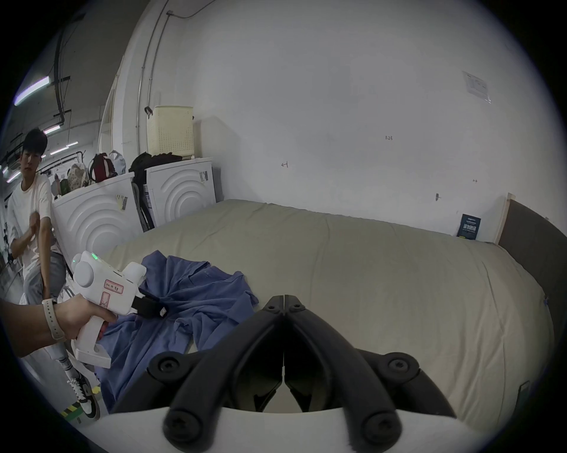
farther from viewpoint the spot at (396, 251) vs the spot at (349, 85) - The spot at (349, 85).
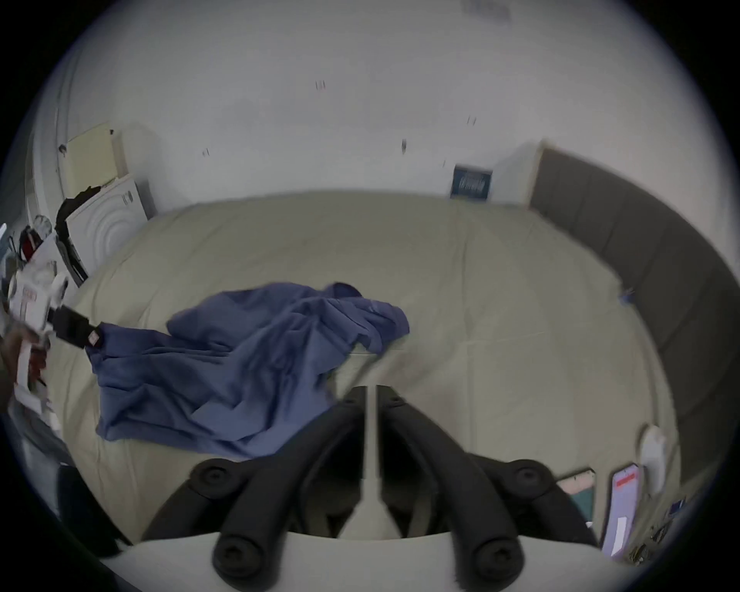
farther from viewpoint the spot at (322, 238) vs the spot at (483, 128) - The spot at (483, 128).
